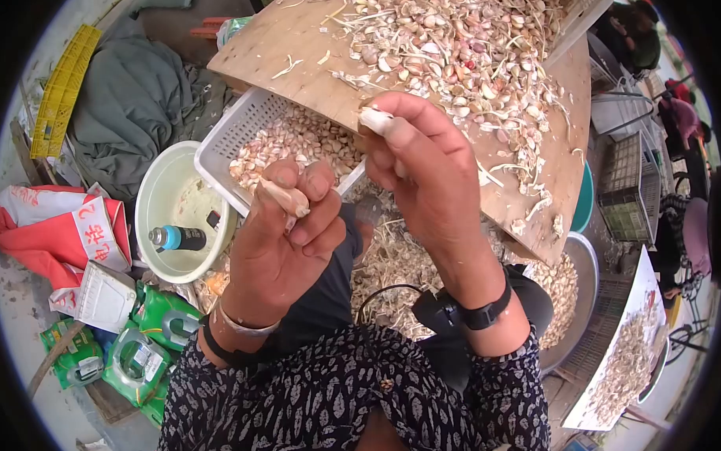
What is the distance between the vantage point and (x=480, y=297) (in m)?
0.201

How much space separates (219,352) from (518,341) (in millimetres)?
348

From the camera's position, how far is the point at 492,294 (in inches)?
7.90

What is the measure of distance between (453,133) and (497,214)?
292mm

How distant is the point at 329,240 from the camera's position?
0.169 m

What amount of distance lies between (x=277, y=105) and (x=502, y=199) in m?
0.645

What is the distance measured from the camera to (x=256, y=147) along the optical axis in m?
0.643

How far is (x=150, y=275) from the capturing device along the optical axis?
0.614 meters

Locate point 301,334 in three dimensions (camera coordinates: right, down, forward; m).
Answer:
(-0.099, 0.182, 0.369)

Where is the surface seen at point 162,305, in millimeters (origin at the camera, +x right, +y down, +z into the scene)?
(-651, 261, 566)

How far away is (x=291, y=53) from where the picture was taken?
0.388m

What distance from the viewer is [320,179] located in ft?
0.484

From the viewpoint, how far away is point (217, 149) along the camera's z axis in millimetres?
543

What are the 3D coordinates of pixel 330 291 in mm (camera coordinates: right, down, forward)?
(-47, 104, 368)

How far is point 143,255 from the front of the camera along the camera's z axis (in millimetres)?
610
